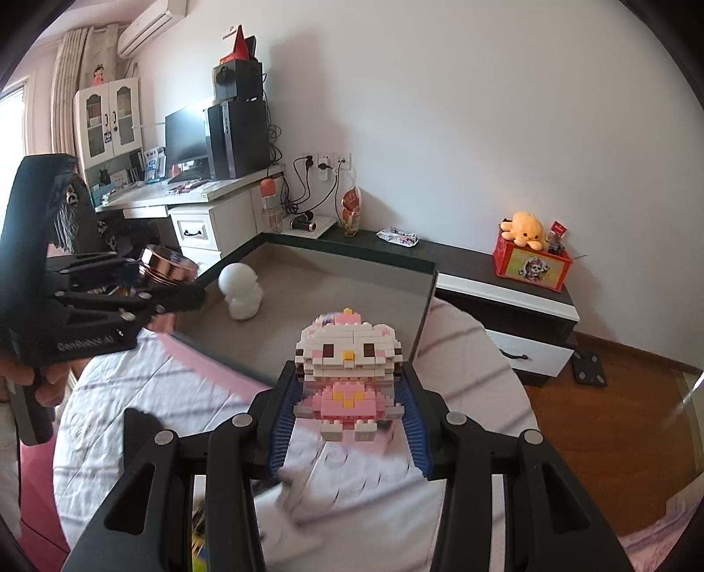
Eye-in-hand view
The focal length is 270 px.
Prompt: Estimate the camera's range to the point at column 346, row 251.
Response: 0.376 meters

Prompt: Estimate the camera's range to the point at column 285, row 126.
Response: 1.149 meters

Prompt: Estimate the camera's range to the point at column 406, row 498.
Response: 0.163 meters

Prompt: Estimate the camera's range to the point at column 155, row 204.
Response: 0.997 meters

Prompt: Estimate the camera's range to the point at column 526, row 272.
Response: 0.929 meters

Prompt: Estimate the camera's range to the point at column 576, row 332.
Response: 1.133 meters

